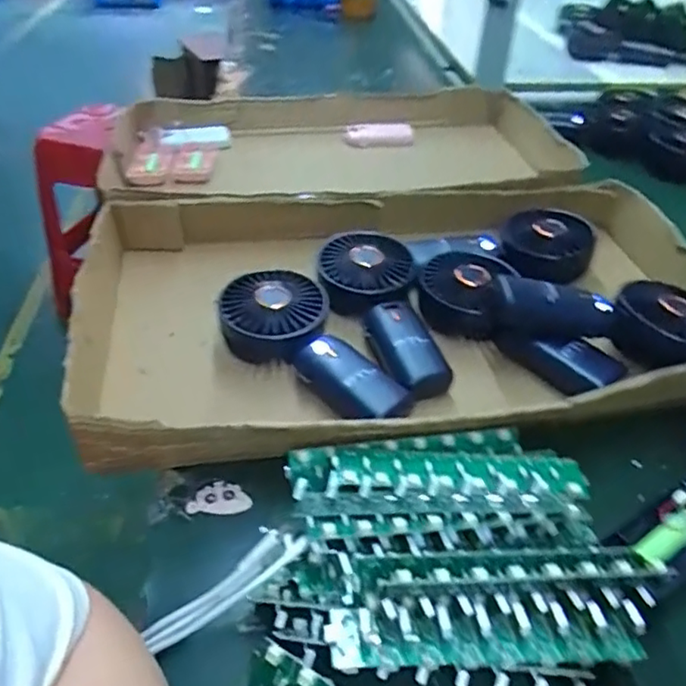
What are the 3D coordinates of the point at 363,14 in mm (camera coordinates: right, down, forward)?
(49, -800, 1476)

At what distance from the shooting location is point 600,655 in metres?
0.30

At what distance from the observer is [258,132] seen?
31.71 inches

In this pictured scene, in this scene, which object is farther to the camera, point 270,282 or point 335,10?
point 335,10

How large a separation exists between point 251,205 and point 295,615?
376mm

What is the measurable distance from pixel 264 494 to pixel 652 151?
681 mm

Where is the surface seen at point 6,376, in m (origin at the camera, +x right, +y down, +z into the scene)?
(-0.820, 0.082, 1.478)

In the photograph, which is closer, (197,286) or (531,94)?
(197,286)

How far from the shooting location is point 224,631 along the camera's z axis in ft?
1.11

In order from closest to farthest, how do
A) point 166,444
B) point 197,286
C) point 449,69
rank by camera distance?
point 166,444, point 197,286, point 449,69

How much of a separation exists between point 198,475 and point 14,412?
120.6 cm

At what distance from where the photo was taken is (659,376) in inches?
16.49

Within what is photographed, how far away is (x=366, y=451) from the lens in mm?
395

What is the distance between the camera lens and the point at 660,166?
77.0 cm

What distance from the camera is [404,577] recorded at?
0.30 m

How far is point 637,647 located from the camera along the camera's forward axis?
0.31 m

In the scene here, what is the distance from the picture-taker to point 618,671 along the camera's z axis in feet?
1.04

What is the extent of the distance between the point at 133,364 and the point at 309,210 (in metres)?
0.22

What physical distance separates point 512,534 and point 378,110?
0.66 m

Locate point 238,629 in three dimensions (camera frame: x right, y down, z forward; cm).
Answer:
(-5.8, 15.9, 33.7)

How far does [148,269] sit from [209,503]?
0.28 m

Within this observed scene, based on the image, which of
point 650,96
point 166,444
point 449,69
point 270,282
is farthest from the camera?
point 449,69

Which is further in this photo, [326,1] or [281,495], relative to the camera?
[326,1]
